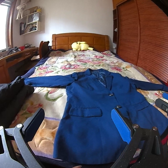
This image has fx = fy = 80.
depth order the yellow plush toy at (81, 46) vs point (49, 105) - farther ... the yellow plush toy at (81, 46)
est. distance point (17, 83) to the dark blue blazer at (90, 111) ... 0.359 m
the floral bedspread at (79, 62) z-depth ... 1.023 m
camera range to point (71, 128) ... 0.226 m
